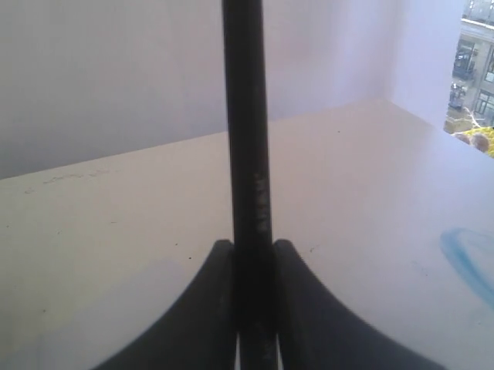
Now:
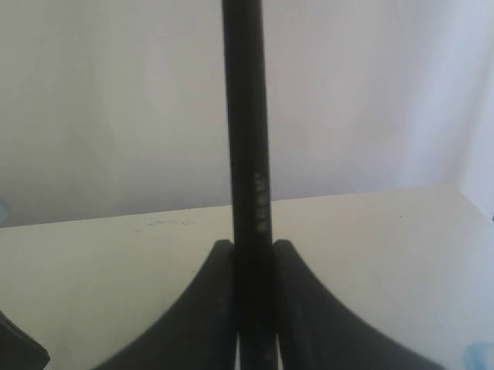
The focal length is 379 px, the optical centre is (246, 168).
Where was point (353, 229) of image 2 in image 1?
[294, 149]
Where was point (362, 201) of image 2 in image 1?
[297, 123]
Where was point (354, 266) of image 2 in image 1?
[304, 183]
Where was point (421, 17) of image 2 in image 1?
out of view
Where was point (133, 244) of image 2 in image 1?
[24, 208]
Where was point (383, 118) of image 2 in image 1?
[305, 30]
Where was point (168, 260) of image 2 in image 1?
[76, 216]
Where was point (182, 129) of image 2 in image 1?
[70, 59]
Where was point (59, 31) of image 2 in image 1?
out of view
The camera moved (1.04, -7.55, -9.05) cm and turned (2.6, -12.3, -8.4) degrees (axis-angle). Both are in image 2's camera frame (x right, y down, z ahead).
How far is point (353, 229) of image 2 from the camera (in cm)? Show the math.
In image 1: (294, 149)
Lens distortion: small
Without the rotation = (294, 149) rotated by (-2.6, 12.3, 8.4) degrees = (381, 179)
Shift in y = 179 - 229 = -50 px
Pixels from centre = 179 - 168 = 11 px
Depth = (focal length × move down - pixels from centre × move ahead) / shift = (379 × (-7.55) - 11 × (-9.05)) / (-50) = (-2861.45 - (-99.55)) / (-50) = -2761.9 / (-50) = 55.2 cm
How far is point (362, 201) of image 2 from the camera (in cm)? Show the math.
In image 1: (297, 123)
Lens distortion: small
Without the rotation = (297, 123) rotated by (-2.6, 12.3, 8.4) degrees = (388, 153)
Shift in y = 153 - 201 = -48 px
Pixels from centre = 153 - 168 = -15 px
Depth = (focal length × move down - pixels from centre × move ahead) / shift = (379 × (-7.55) - (-15) × (-9.05)) / (-48) = (-2861.45 - 135.75) / (-48) = -2997.2 / (-48) = 62.4 cm
